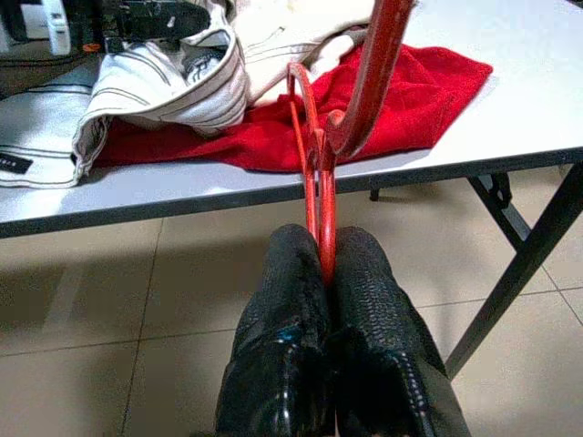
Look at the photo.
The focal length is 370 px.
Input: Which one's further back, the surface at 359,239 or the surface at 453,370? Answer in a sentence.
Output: The surface at 453,370 is more distant.
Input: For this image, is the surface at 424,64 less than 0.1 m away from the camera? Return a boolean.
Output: false
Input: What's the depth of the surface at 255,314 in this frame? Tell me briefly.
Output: 0.062 m.
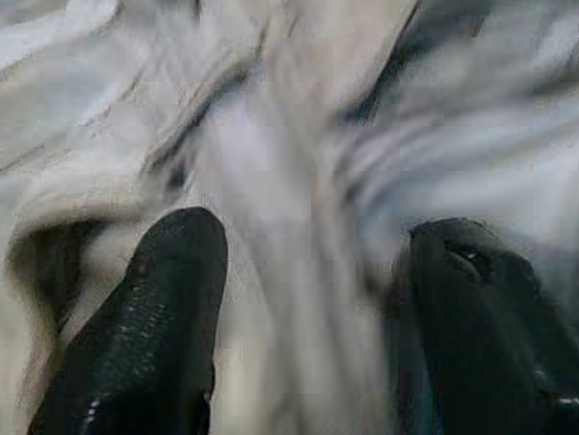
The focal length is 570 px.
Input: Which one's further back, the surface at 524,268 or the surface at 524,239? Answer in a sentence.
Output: The surface at 524,239 is more distant.
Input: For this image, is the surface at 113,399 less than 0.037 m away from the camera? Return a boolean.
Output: false
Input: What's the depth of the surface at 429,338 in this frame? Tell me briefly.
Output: 0.085 m.
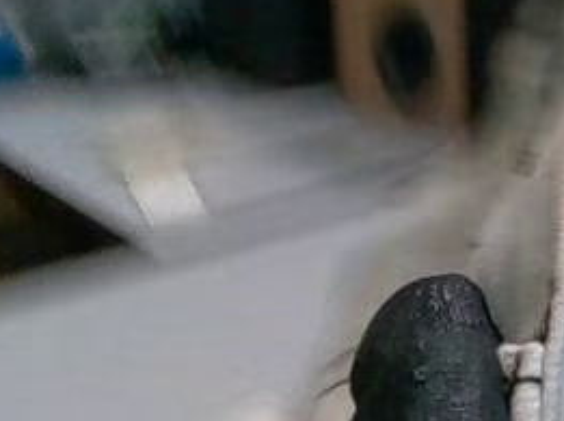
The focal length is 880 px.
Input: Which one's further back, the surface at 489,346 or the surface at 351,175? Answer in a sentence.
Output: The surface at 351,175 is more distant.
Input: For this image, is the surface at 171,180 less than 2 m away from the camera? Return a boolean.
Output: true
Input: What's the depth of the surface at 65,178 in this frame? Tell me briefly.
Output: 0.889 m.
